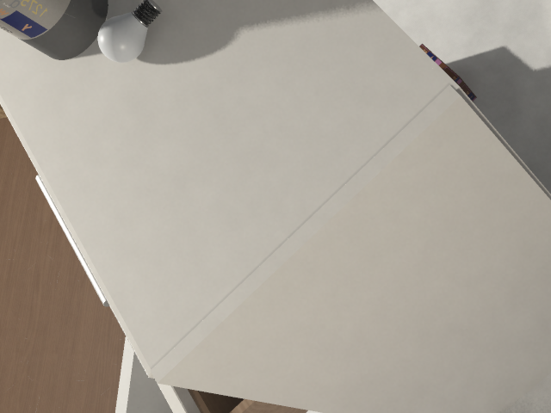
the spot at (347, 297) vs the spot at (7, 267), which is further away The spot at (7, 267).
From where this photo was taken, how far away is the bulb at (127, 33)? 67.1 centimetres.
Given the spot at (367, 396) and the spot at (487, 114), return the one farther from the camera. The spot at (487, 114).
